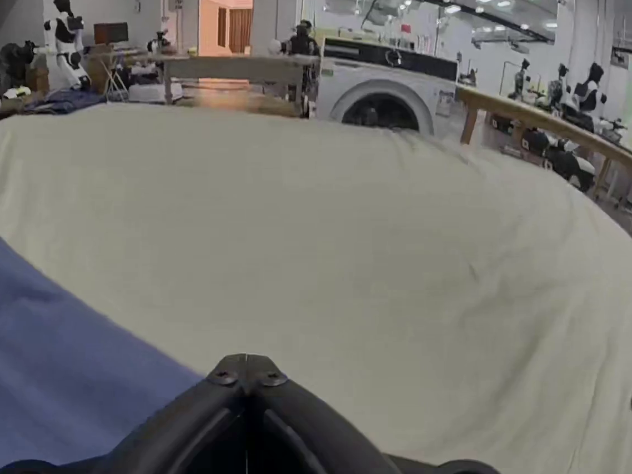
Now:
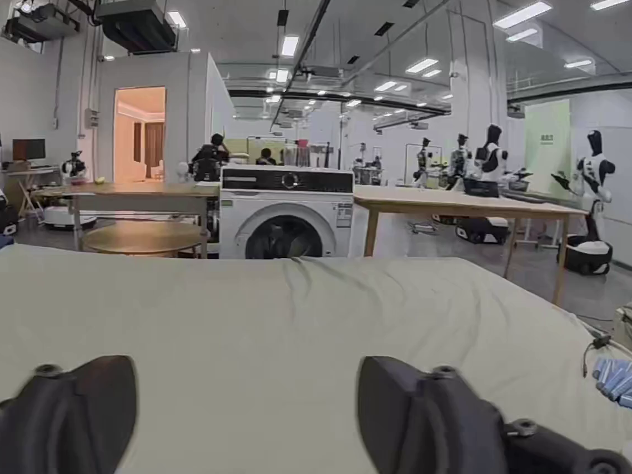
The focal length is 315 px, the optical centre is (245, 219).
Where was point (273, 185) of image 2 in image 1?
[376, 60]
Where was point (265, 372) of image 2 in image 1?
[377, 205]
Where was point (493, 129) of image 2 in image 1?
[595, 68]
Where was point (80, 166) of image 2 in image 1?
[166, 44]
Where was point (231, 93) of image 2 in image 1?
out of view
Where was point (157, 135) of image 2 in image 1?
[243, 22]
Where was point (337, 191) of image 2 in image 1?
[440, 77]
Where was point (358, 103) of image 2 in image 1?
[457, 10]
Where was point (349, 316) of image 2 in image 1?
[453, 181]
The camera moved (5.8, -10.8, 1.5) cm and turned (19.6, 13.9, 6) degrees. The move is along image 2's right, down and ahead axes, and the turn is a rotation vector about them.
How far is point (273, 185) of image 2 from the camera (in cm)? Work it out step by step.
In image 1: (376, 60)
Lens distortion: too large to triangulate
Depth: about 132.8 cm
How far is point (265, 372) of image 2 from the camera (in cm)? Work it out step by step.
In image 1: (377, 205)
Lens distortion: too large to triangulate
Depth: about 43.4 cm
